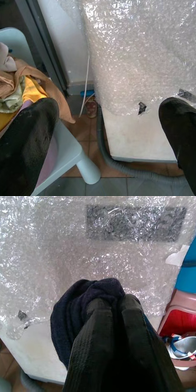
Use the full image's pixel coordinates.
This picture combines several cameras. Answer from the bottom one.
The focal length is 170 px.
(1) What's the depth to the dark navy bundled garment at (70,318) (millimetres)?
Solution: 104 mm
(2) The spot at pixel (144,209) is how far from the camera (millimetres)?
Solution: 224 mm
(3) I'd like the distance from the camera to the spot at pixel (79,309). Report lengths in millimetres.
Solution: 99 mm
